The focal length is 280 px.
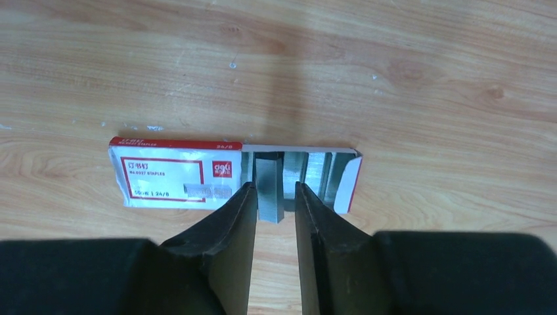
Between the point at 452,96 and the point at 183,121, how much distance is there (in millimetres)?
139

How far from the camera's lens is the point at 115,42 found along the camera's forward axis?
0.128m

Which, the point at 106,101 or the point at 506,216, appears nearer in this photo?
the point at 106,101

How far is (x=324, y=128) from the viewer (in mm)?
150

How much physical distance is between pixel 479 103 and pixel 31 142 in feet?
0.784

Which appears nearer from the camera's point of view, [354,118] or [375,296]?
[375,296]

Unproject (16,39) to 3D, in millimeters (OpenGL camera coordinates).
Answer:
(-118, 53, -127)

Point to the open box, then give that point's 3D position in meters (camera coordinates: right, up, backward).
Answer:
[177, 174], at (-0.052, -0.010, -0.148)

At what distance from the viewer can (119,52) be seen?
13.0 centimetres

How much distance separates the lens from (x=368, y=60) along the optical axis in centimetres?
13.4

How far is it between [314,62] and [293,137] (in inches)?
1.59

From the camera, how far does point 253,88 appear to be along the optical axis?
0.139 metres

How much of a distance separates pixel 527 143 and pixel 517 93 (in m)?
0.033

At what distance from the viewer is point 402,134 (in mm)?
152

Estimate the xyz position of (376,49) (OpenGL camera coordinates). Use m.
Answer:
(0.047, 0.050, -0.131)

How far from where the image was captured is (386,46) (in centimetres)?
13.1

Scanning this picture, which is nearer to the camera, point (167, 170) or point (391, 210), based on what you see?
point (167, 170)

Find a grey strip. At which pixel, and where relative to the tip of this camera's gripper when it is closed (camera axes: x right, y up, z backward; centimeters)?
(269, 197), offset (0.3, -0.5, -0.7)

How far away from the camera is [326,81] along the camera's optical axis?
0.138 metres
